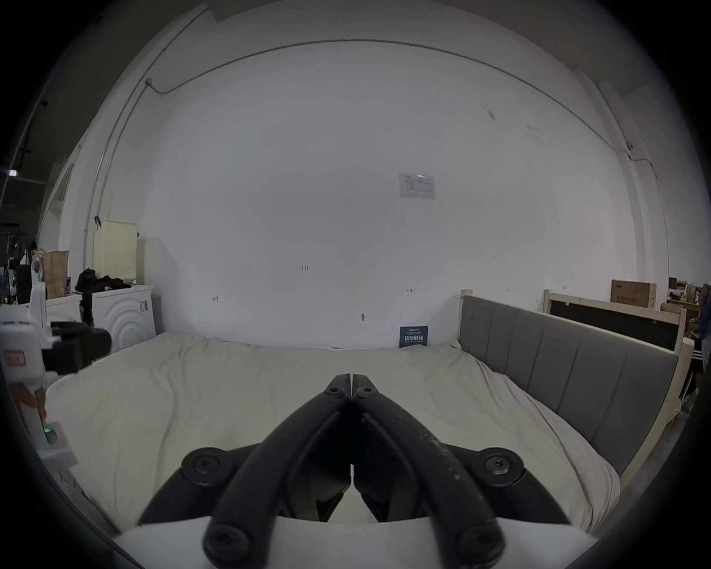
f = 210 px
Estimate depth: the point at (x=528, y=193). Answer: 114.0 centimetres
Need depth of the point at (x=270, y=232) from the camera. Answer: 117.2 centimetres
distance camera the point at (x=232, y=203) Answer: 115.8 centimetres
